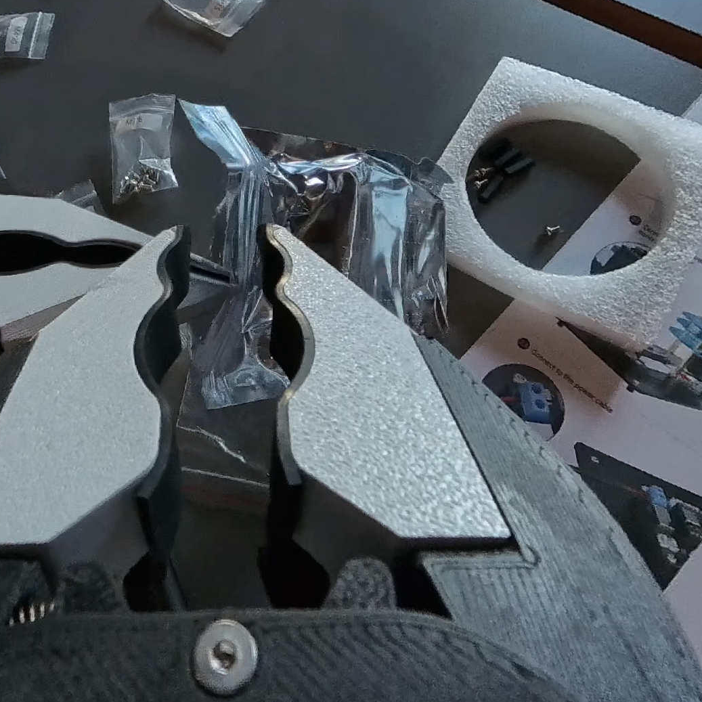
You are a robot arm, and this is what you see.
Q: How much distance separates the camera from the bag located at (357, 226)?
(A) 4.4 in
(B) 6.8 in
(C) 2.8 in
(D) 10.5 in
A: (B) 6.8 in
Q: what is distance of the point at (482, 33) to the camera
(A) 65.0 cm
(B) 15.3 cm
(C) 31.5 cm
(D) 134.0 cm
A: (C) 31.5 cm
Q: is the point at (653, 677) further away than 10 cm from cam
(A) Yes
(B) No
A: (B) No
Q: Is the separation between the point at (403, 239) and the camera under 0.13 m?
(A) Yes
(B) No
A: (B) No
